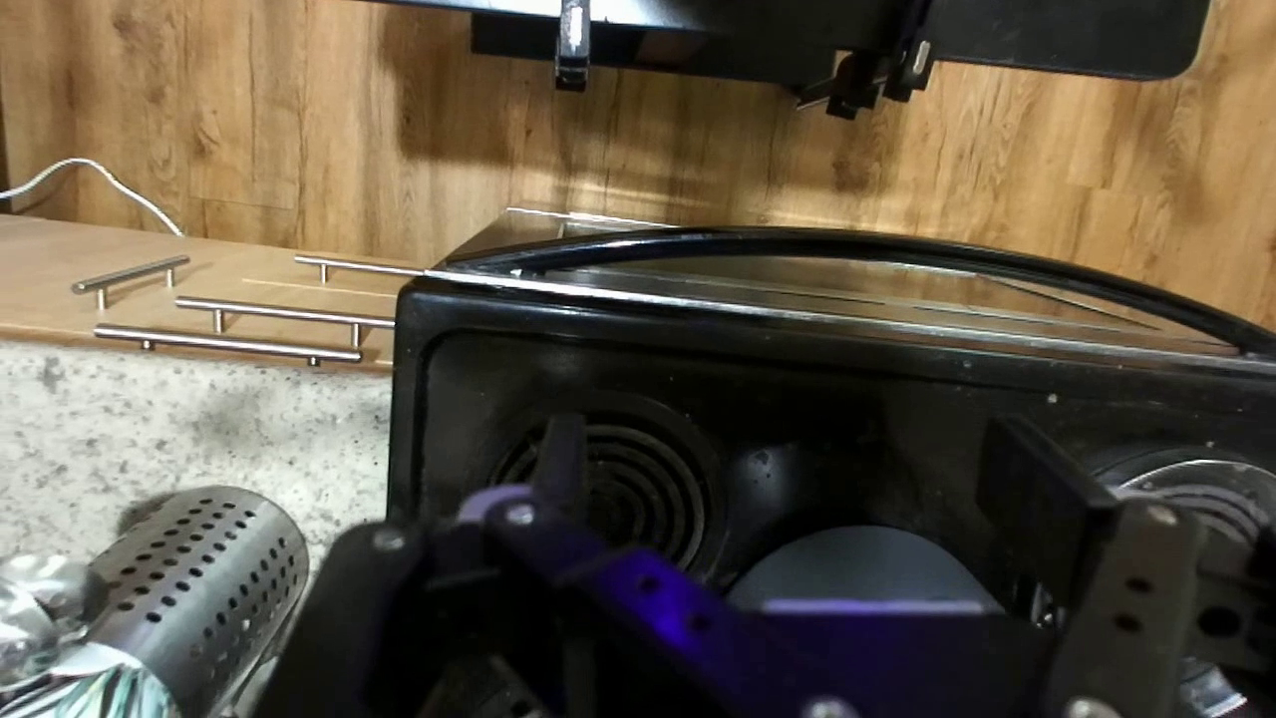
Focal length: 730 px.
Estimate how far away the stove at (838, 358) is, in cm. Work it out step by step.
Real span: about 22.6 cm
Edge pixels: (828, 528), (847, 233)
Span in pixels = sqrt((847 - 828)^2 + (528 - 233)^2) = 296 px
Depth = focal length * real span / span in pixels = 730 * 22.6 / 296 = 55.7 cm
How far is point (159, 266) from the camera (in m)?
0.857
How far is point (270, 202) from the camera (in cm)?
136.9
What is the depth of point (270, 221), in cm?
137.7
